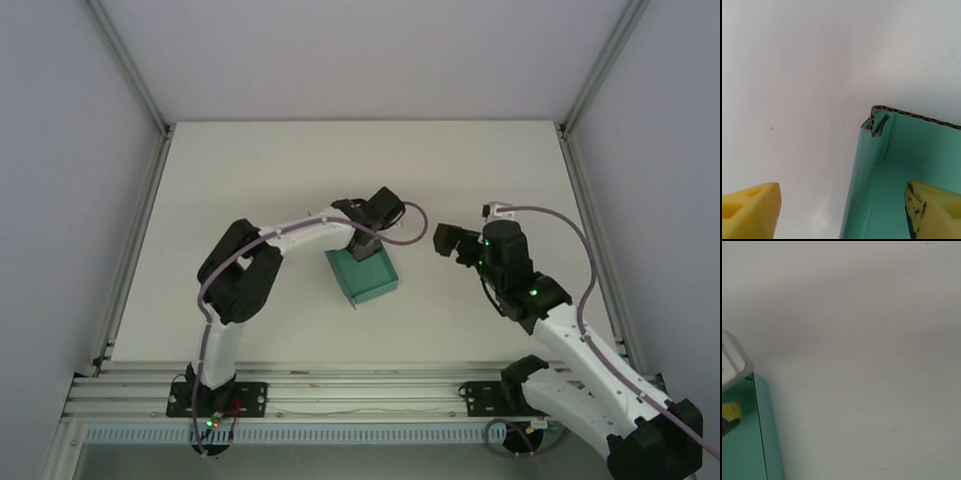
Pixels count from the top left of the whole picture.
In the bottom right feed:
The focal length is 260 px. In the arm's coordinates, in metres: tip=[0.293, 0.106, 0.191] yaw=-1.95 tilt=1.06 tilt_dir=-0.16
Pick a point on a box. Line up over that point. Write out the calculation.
Box: pixel (746, 449)
Going straight down, the gripper lands at: (921, 460)
Offset right in the picture ≈ -0.193 m
Offset up in the picture ≈ 0.017 m
Picture right, in the arm's axes = (cos(yaw), sin(yaw)) = (cos(-1.95), sin(-1.95)) = (-0.370, -0.929)
Picture up, in the arm's axes = (-sin(yaw), cos(yaw)) = (0.929, -0.370)
Move = offset right · picture right + offset up · picture up = -0.193 · (-0.370, -0.929) + 0.017 · (0.929, -0.370) = (0.087, 0.173) m
Target = tip + move = (0.293, 0.106) + (0.087, 0.173) = (0.380, 0.279) m
Distance to move = √(0.087² + 0.173²) = 0.194 m
Lined up to begin with (within 0.02 m)? 0.194 ≥ 0.02, so no
